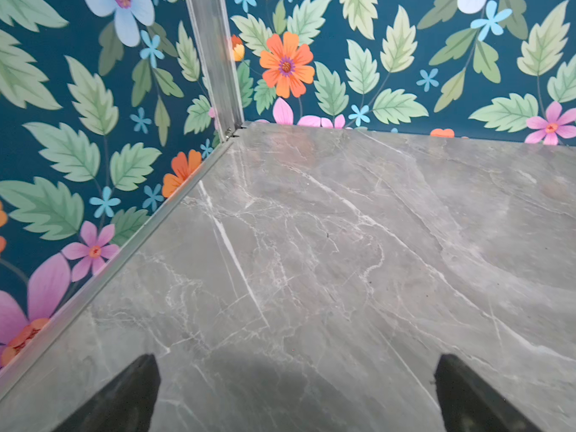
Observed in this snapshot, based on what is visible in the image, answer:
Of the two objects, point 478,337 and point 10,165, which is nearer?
point 478,337

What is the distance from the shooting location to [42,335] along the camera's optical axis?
22.9cm

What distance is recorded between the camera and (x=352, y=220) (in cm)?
28.3

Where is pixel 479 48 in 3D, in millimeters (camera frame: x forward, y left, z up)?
(348, -247, 202)

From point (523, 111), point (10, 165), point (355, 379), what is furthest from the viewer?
point (523, 111)

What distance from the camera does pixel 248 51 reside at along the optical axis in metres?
0.448

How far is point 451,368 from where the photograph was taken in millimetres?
85

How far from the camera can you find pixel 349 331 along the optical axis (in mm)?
202

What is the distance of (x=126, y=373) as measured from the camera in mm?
77

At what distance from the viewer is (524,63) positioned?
13.44 inches

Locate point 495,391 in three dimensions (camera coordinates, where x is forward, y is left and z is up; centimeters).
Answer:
(7.2, -5.4, -4.2)

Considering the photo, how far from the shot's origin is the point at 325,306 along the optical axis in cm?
21.8

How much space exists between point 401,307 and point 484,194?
0.175 m

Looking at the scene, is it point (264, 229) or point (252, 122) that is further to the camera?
point (252, 122)

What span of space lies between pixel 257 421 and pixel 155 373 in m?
0.109

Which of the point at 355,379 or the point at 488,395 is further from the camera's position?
the point at 355,379

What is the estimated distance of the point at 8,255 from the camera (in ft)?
0.838

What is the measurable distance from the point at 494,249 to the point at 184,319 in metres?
0.262

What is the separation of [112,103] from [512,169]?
0.461 m

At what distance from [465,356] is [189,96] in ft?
1.433

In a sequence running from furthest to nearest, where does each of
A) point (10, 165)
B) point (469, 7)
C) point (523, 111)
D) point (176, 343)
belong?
1. point (523, 111)
2. point (469, 7)
3. point (10, 165)
4. point (176, 343)

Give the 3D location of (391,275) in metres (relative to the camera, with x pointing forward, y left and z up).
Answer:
(0.232, -0.085, -0.046)

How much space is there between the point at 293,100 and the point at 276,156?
0.451ft
